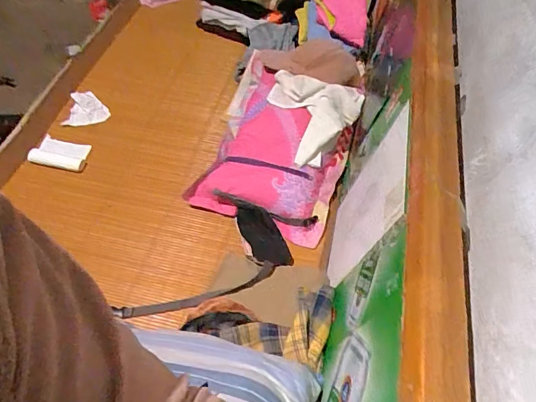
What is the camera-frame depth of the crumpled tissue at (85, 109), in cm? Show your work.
Opposite edges: (60, 124), (110, 113)
True span across the line of sight ≈ 14.5 cm
Apparent span = √((110 − 60)² + (124 − 113)²) = 51 px
Focal length ≈ 430 px
Depth = focal length × true span ÷ apparent span = 430 × 14.5 ÷ 51 = 122.3 cm
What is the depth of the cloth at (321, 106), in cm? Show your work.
Opposite edges: (268, 94), (358, 117)
True span across the line of sight ≈ 24.0 cm
Apparent span = √((358 − 268)² + (117 − 94)²) = 93 px
Depth = focal length × true span ÷ apparent span = 430 × 24.0 ÷ 93 = 111.0 cm
